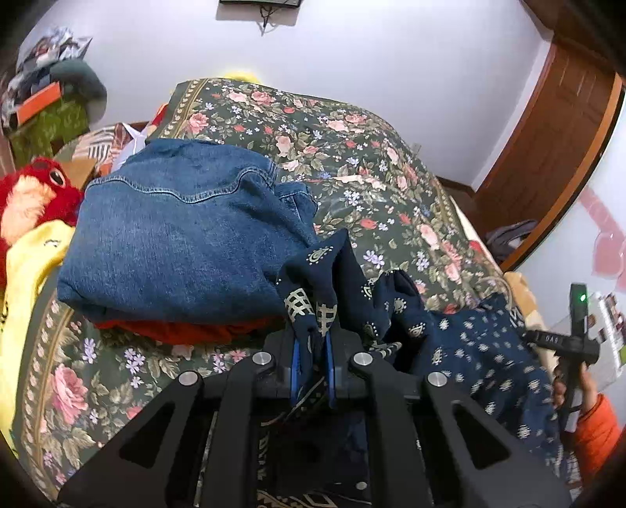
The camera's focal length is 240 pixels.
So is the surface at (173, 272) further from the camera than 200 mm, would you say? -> no
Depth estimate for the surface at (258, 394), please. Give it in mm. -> About 63 mm.
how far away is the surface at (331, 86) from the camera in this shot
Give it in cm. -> Estimated at 112.9 cm.
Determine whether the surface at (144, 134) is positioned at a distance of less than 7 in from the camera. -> no
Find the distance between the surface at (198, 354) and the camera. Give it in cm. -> Estimated at 20.9 cm.
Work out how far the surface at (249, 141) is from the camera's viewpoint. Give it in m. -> Roughly 0.422 m from the viewpoint.
